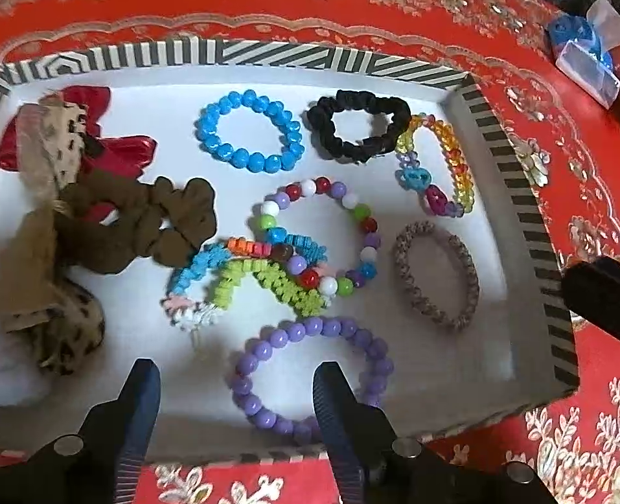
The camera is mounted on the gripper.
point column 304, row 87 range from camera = 25.6 centimeters.
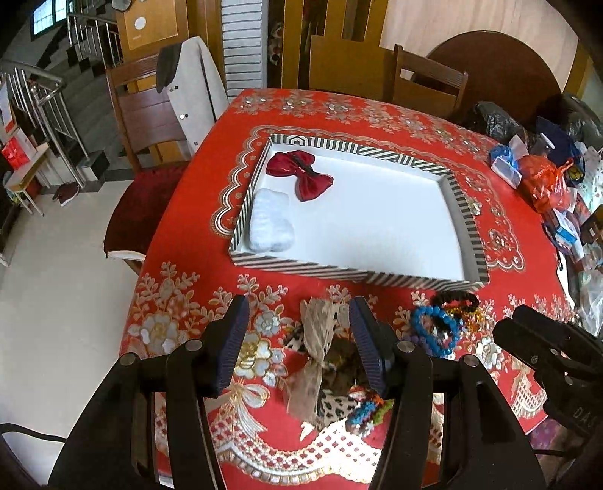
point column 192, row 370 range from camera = 6.3 centimeters.
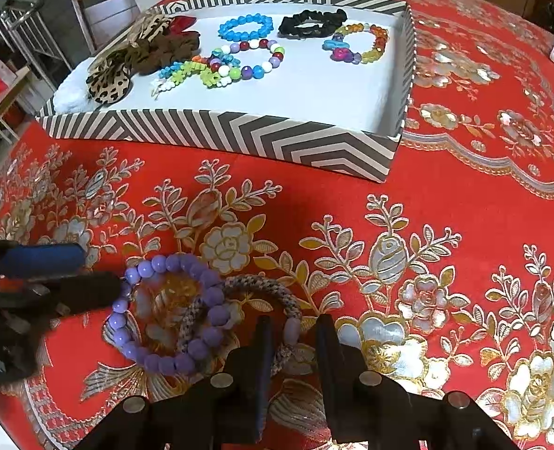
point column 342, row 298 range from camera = 12.9 centimeters.
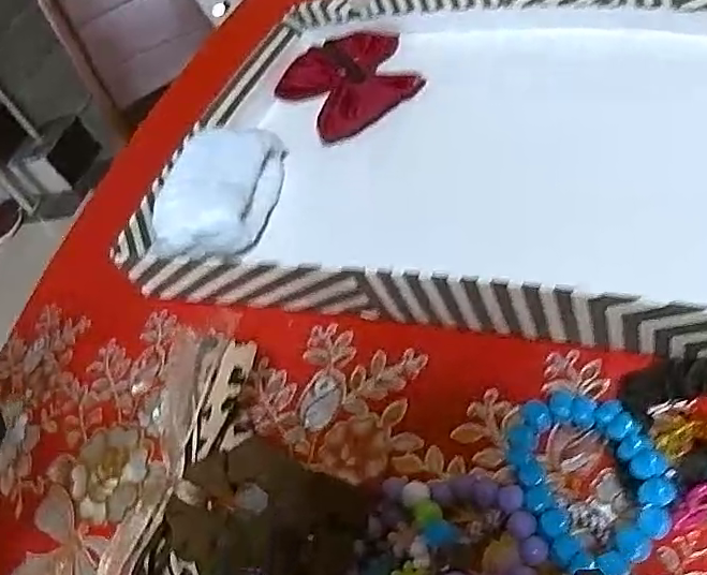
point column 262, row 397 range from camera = 27.7 centimeters.
